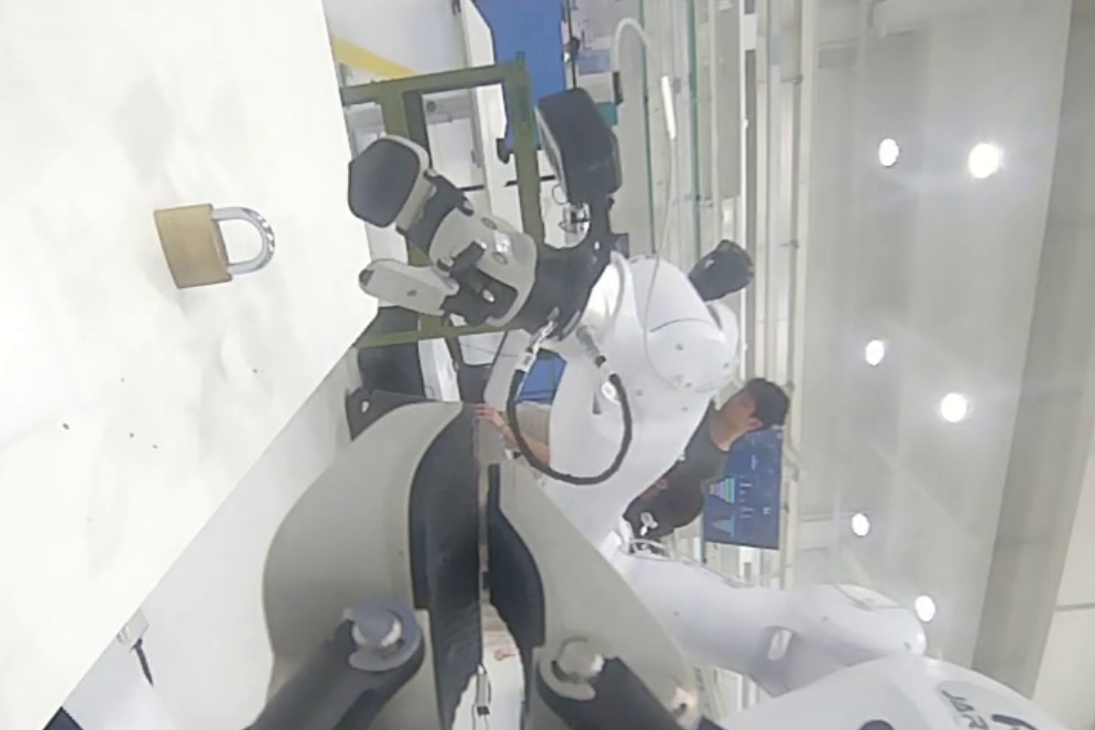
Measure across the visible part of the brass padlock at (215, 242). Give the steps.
Actual size ~ 4.2 cm
Opposite edges: (211, 207), (220, 282)
Size in pixels = sqrt((220 - 211)**2 + (282 - 207)**2) = 76 px
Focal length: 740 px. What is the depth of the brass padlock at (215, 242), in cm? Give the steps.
Depth = focal length * actual size / size in pixels = 740 * 4.2 / 76 = 40.9 cm
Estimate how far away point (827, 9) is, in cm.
464.5
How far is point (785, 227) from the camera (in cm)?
519.4
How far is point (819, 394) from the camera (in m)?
5.595
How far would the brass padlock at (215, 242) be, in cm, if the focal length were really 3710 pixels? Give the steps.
Depth = focal length * actual size / size in pixels = 3710 * 4.2 / 76 = 205.0 cm
